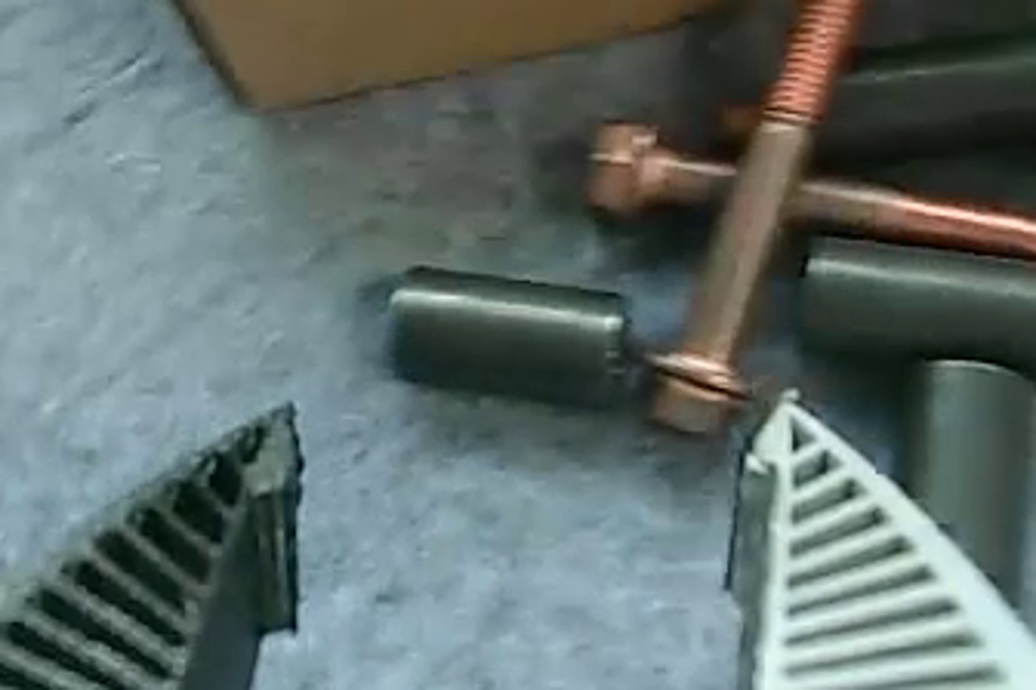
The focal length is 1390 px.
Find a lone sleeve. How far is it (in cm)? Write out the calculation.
Location: (507, 337)
Opposite edges: (391, 322), (639, 355)
Span in pixels = sqrt((639 - 391)^2 + (355 - 322)^2) = 250 px
Actual span: about 3.7 cm
Distance = focal length * actual span / span in pixels = 1390 * 3.7 / 250 = 20.6 cm
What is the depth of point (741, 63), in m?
0.226
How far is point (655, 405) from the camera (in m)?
0.198
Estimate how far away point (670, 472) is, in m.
0.204
